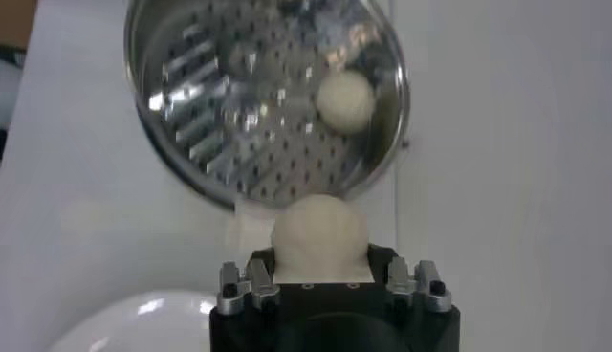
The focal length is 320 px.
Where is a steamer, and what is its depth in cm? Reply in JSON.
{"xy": [211, 106], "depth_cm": 34.9}
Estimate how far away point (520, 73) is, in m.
0.733
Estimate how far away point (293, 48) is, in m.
0.402
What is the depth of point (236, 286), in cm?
16.0
